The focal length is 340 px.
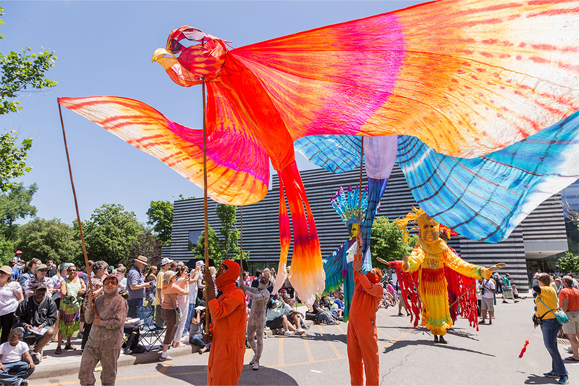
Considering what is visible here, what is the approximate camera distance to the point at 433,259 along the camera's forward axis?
8.38 m

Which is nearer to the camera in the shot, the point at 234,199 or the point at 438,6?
the point at 438,6

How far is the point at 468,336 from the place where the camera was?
9.60m

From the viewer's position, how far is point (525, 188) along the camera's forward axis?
15.8 feet

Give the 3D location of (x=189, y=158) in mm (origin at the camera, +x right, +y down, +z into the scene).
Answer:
(-1534, -521, 5238)

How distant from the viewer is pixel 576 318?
22.3 feet

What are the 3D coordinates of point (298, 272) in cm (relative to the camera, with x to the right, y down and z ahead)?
(12, 99, 427)

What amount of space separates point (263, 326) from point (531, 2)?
5865 mm

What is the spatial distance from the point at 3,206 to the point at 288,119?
155 ft

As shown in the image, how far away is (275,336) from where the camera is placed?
955 centimetres

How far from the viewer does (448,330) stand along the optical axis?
10.5 metres

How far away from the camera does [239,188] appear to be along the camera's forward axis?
576 cm

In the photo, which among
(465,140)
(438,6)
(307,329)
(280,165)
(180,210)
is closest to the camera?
(438,6)

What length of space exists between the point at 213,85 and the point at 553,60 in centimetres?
352

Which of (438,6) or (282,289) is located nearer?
(438,6)

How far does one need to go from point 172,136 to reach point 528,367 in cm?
760

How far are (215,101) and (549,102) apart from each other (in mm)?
3686

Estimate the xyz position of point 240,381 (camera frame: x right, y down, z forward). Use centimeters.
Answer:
(-77, 297, 540)

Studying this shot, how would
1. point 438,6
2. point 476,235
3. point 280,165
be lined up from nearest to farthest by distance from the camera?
1. point 438,6
2. point 280,165
3. point 476,235

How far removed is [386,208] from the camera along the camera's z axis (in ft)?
101

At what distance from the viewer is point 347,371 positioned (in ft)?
20.1

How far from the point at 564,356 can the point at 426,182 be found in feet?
18.1

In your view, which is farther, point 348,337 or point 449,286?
point 449,286
